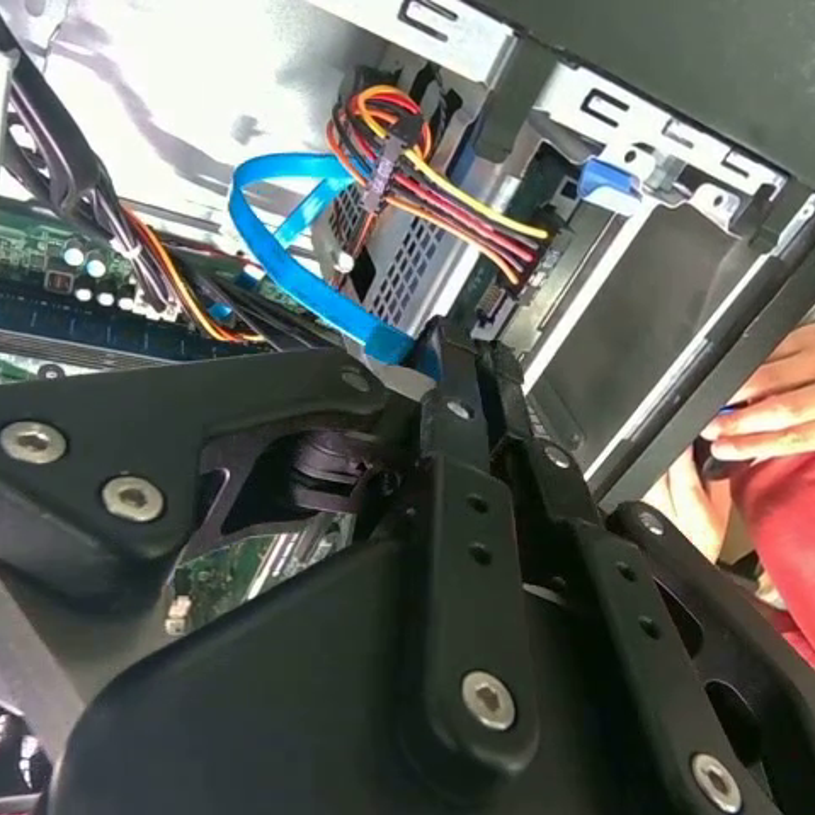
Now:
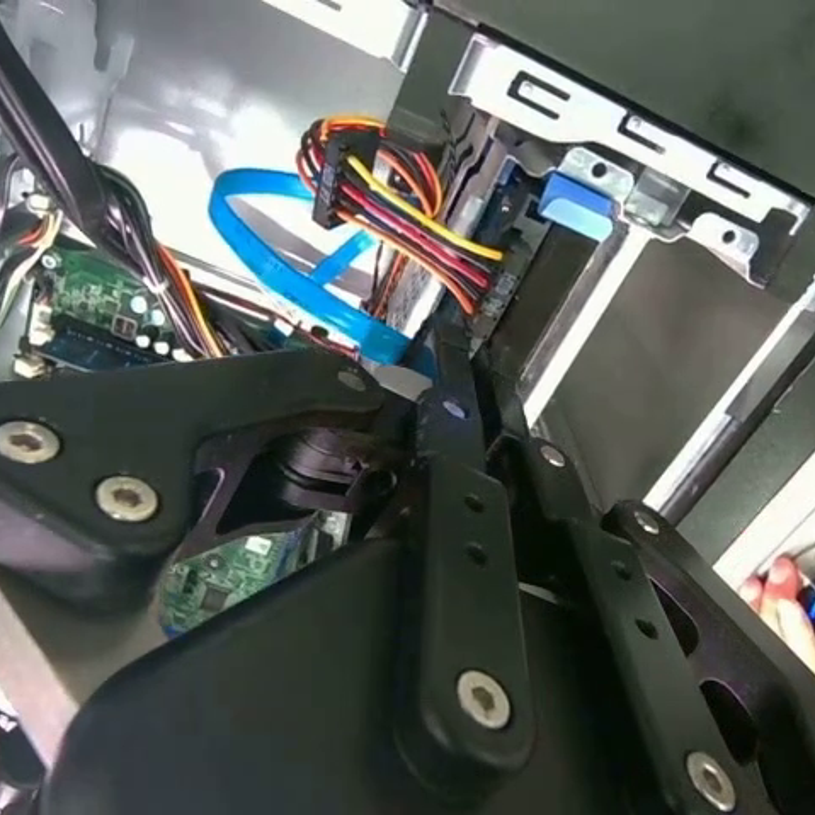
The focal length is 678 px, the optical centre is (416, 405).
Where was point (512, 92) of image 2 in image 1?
[584, 106]
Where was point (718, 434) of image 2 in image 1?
[696, 355]
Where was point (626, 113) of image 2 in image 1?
[671, 118]
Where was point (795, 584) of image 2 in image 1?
hidden
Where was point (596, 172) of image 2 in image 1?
[627, 158]
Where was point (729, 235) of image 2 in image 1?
[718, 200]
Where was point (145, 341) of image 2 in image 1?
[86, 294]
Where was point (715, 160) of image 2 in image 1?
[728, 150]
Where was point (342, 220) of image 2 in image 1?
[387, 203]
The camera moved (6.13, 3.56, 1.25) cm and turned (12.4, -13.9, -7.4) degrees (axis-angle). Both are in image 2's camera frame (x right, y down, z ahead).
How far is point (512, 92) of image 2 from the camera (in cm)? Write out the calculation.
Same point in image 1: (584, 106)
Lens distortion: small
Without the rotation = (584, 106) rotated by (-12.4, 13.9, 7.4) degrees = (785, 283)
Shift in x = 785 - 512 = 273 px
Pixels from centre = 785 - 416 = 369 px
Depth = (focal length * move right - pixels from centre * move ahead) / shift = (678 * 6.13 - 369 * 1.25) / 273 = (4156.14 - 461.25) / 273 = 3694.89 / 273 = 13.5 cm
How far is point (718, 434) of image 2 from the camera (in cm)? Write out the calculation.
Same point in image 1: (696, 355)
Lens distortion: small
Without the rotation = (696, 355) rotated by (-12.4, 13.9, 7.4) degrees = (916, 561)
Shift in x = 916 - 718 = 198 px
Pixels from centre = 916 - 416 = 500 px
Depth = (focal length * move right - pixels from centre * move ahead) / shift = (678 * 6.13 - 500 * 1.25) / 198 = (4156.14 - 625) / 198 = 3531.14 / 198 = 17.8 cm
